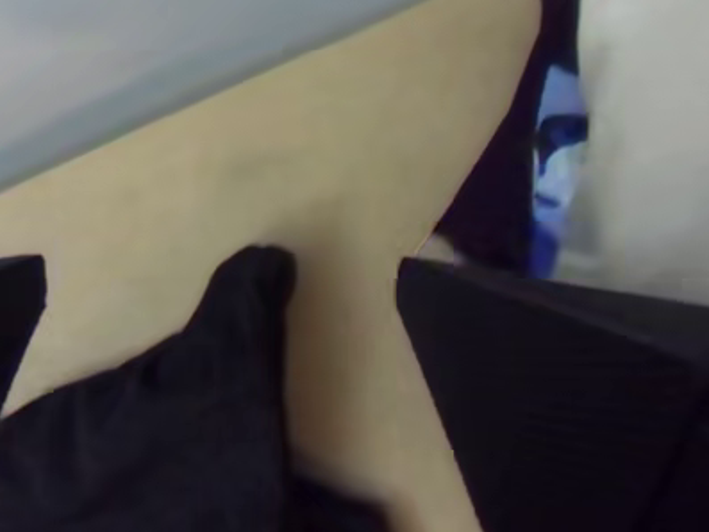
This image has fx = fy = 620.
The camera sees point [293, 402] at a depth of 21.6 centimeters.
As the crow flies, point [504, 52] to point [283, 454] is 18.0 centimeters.
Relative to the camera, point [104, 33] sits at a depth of 25.5 centimeters.
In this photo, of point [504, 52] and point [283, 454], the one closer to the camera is point [283, 454].
